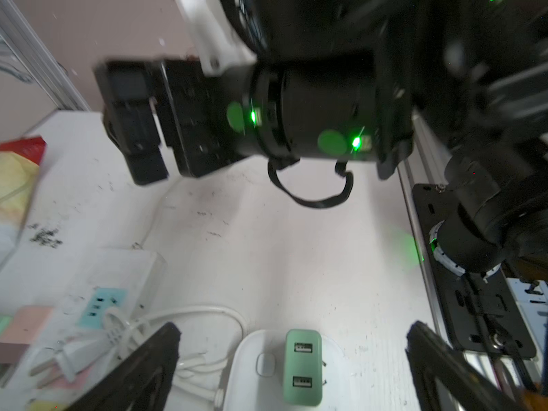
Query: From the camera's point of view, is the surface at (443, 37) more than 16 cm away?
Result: No.
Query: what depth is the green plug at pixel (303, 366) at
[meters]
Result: Estimated at 0.154 m.
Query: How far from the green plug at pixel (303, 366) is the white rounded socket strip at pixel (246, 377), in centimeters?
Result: It comes to 8.9 cm.
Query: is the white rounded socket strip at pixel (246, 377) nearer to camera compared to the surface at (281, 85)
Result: No.
